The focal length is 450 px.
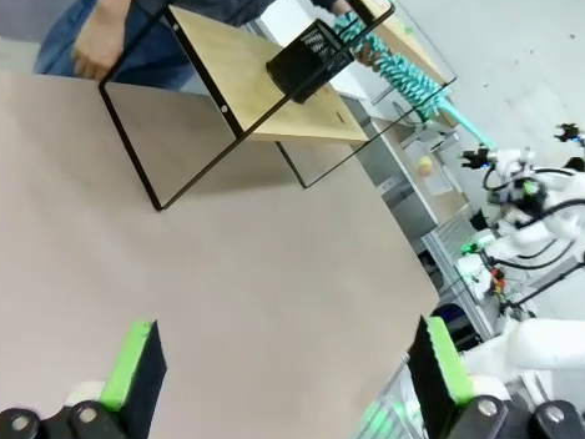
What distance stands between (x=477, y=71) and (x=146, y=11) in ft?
11.039

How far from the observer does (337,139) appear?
70.5 centimetres

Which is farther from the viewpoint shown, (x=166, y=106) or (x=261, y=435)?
(x=166, y=106)

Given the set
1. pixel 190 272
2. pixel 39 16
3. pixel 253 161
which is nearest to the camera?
pixel 190 272

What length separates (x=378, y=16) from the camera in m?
0.391

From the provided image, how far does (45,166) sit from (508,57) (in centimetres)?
369.9

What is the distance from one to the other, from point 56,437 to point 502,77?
12.692 ft

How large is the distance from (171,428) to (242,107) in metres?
0.361

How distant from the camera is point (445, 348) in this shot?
11.9 cm

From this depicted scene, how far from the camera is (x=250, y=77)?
0.574 metres

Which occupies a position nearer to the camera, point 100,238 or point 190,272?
point 100,238

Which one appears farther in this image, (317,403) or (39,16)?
(39,16)

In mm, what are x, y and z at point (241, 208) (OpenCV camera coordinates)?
(-82, -17, 717)

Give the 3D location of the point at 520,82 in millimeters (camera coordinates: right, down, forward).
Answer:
(1860, -1095, 3224)

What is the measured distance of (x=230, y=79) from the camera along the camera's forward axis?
527 mm

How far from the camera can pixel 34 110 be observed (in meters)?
0.485

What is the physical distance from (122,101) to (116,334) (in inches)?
14.57

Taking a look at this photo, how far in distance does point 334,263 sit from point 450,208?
1.808 metres

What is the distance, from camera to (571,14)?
2955 millimetres

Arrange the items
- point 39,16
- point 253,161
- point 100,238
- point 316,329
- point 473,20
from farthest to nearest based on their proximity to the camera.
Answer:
point 473,20 → point 39,16 → point 253,161 → point 316,329 → point 100,238

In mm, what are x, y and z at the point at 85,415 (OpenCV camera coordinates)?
(-45, 43, 85)

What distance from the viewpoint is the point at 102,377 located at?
0.379m

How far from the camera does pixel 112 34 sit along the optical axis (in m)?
0.620
